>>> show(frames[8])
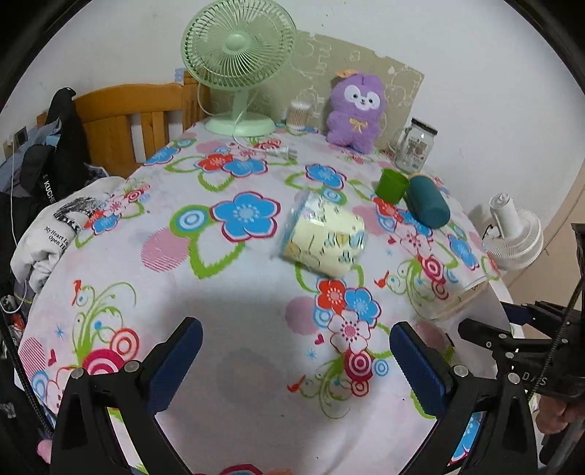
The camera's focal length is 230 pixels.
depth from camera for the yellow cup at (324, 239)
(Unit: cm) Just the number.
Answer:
18
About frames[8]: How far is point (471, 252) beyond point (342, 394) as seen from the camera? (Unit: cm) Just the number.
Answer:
18
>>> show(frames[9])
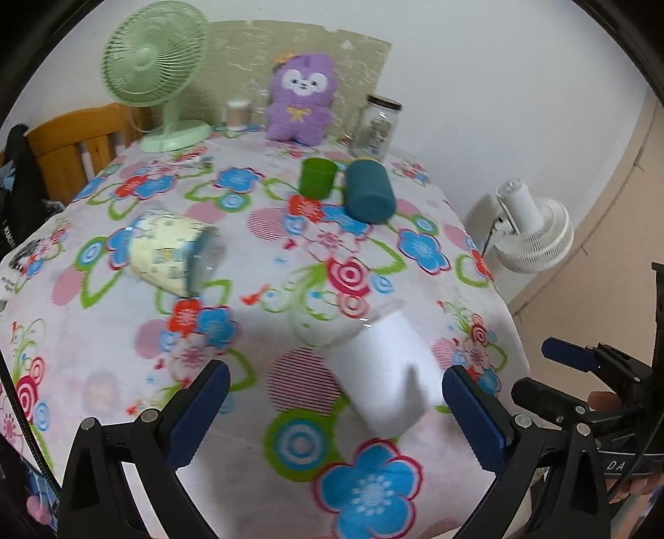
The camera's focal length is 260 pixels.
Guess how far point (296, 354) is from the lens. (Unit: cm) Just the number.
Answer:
20
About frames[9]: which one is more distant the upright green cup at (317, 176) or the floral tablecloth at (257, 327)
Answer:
upright green cup
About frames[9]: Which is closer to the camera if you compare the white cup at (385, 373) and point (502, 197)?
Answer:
white cup at (385, 373)
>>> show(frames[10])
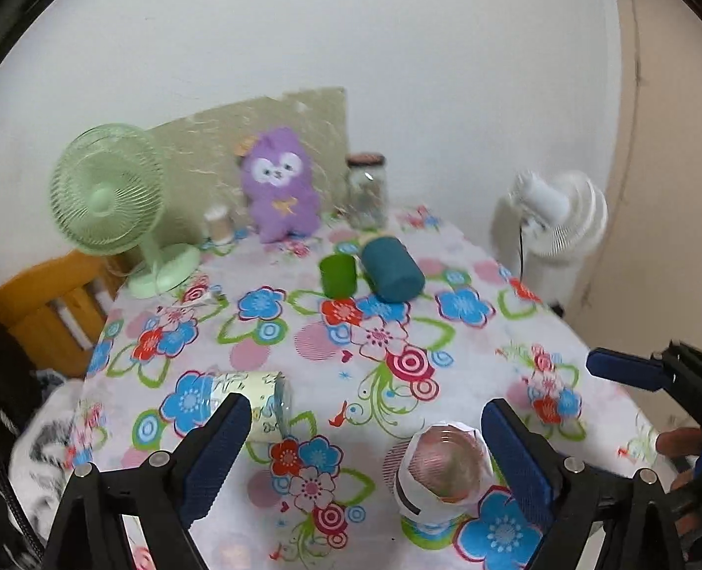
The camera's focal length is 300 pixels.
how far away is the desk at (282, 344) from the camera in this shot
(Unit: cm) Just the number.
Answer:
36
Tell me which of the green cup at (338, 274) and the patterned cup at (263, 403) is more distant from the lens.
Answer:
green cup
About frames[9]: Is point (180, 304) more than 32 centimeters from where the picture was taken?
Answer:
No
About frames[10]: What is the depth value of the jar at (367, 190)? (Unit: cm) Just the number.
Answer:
54
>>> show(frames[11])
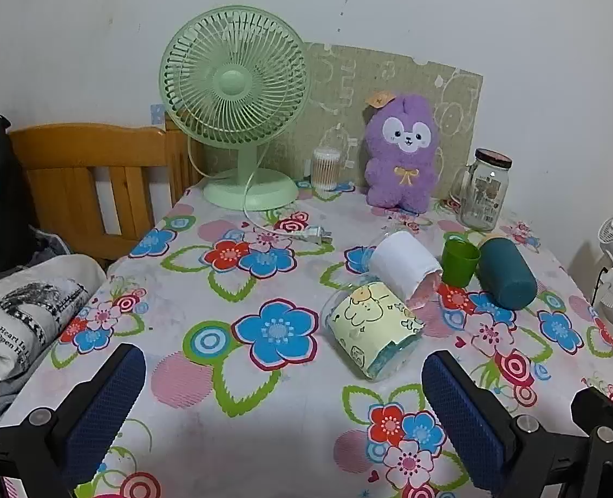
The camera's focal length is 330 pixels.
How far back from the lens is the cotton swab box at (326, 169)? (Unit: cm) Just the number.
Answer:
62
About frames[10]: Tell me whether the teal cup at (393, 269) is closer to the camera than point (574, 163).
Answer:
Yes
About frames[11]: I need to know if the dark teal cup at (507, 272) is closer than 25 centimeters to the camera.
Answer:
No
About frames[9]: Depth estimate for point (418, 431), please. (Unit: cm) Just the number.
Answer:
18
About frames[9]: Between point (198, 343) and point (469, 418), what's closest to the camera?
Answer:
point (469, 418)
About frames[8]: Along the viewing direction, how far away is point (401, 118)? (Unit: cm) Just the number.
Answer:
50
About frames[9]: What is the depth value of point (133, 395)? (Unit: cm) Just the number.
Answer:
14
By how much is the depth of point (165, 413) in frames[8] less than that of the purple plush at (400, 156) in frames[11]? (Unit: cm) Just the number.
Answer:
44
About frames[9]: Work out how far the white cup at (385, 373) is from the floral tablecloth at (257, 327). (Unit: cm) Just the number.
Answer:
11
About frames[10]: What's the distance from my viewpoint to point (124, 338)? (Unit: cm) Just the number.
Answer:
39
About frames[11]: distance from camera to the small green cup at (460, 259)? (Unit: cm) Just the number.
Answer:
39
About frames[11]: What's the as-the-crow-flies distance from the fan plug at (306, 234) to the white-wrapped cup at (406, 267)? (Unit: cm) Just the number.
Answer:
16
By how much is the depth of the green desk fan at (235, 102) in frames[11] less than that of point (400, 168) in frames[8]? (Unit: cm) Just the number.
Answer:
8
